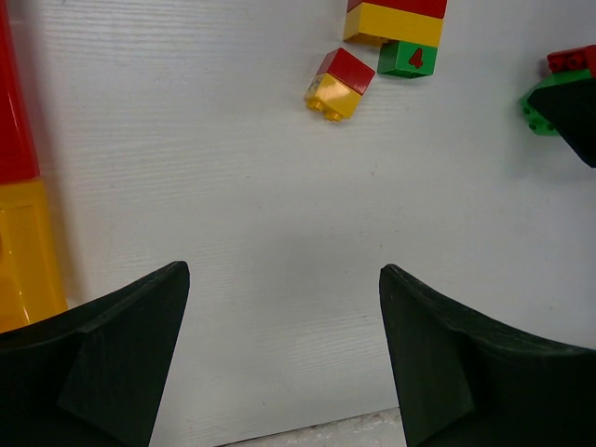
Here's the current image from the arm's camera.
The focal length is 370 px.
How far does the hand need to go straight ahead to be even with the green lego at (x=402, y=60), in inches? 7.0 in in the pointing direction.
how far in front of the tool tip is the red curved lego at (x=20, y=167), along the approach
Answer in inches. That'd be 3.5 in.
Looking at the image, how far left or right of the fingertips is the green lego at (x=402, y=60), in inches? 3.2 in to the right to line up with the green lego at (x=402, y=60).
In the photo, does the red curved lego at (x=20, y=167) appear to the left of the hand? Yes
